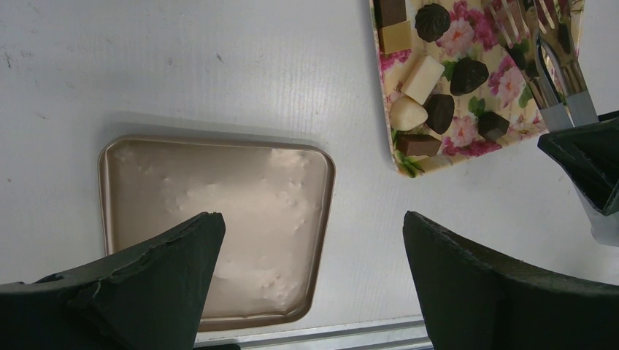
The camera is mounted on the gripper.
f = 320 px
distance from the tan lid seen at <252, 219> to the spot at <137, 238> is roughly ninety-five millimetres
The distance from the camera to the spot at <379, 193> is three hundred nineteen millimetres.
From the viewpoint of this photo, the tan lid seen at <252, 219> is two hundred eighty-six millimetres away.
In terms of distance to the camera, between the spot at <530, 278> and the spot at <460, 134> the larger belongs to the spot at <460, 134>.
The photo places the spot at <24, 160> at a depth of two hundred twenty-four millimetres.
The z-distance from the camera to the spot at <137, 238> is two hundred sixty-two millimetres.
